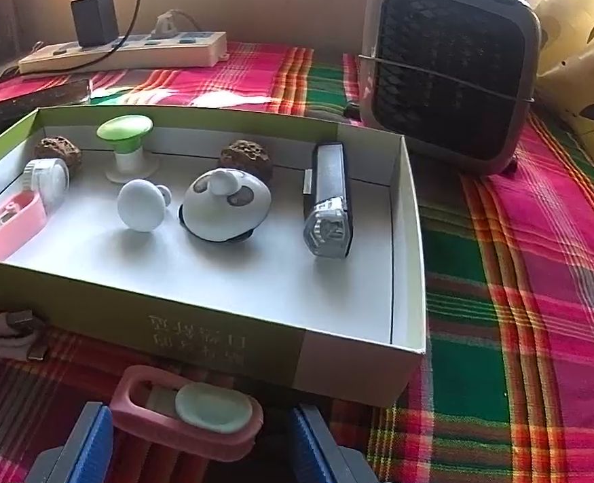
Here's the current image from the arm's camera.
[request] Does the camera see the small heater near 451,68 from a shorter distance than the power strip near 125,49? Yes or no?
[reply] Yes
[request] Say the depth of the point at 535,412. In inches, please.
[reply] 6 inches
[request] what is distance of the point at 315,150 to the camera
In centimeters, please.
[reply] 22 centimeters
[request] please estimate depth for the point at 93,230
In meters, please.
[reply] 0.20 meters
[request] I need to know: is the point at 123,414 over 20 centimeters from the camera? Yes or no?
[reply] No
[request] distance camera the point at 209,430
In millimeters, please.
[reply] 107 millimeters
